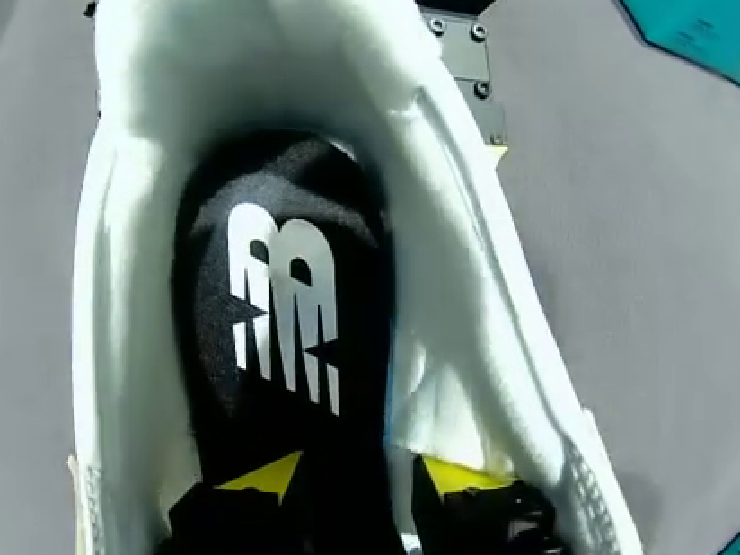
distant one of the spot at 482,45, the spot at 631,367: spot at 631,367
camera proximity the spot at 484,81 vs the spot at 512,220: spot at 484,81
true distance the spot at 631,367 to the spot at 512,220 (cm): 9.5
